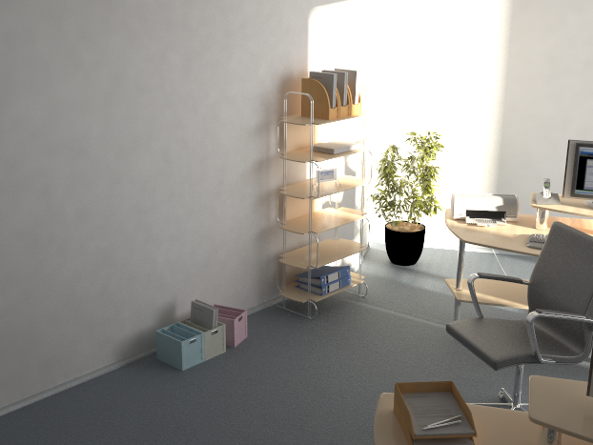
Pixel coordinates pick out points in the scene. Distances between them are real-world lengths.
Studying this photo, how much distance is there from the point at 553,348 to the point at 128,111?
2.66 metres

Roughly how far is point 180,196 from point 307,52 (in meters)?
1.45

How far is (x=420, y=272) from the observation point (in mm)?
6869

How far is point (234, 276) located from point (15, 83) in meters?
2.14

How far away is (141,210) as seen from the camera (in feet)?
16.7

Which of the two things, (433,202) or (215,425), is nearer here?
(215,425)

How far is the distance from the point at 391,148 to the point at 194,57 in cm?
204

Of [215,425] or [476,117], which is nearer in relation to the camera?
[215,425]

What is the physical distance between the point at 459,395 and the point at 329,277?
288 cm

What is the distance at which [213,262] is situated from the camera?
5.65 meters

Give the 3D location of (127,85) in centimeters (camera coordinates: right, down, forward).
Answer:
(-97, -79, 482)

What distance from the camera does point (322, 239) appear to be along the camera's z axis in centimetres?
650

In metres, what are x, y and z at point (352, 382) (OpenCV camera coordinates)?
(0.33, 0.95, 5.03)

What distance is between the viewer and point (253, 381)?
5.02 metres

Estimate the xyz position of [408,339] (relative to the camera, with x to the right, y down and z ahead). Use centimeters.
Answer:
(74, 78, 563)

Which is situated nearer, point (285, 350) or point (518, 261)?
point (285, 350)

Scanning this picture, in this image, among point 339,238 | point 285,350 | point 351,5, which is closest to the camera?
point 285,350

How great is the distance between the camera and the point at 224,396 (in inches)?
190

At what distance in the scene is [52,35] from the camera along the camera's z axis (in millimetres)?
4397

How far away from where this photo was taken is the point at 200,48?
5.19 metres

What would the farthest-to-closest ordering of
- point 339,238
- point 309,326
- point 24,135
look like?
point 339,238
point 309,326
point 24,135

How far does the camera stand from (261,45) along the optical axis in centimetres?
558

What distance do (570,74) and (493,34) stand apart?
681 millimetres
